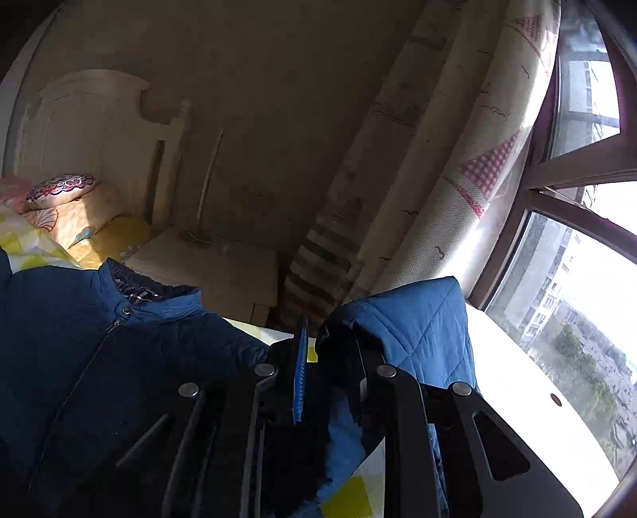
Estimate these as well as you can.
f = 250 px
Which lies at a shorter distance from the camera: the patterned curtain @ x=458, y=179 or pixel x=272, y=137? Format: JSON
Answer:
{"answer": "patterned curtain @ x=458, y=179"}
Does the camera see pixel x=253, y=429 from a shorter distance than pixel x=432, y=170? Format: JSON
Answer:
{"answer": true}
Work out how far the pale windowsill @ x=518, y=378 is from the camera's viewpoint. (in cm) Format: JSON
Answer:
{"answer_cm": 33.5}
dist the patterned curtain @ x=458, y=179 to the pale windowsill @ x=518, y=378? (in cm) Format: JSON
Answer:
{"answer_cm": 40.7}
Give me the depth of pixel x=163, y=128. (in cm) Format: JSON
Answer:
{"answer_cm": 73.6}
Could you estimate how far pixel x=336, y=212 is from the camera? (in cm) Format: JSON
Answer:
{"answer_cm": 75.0}
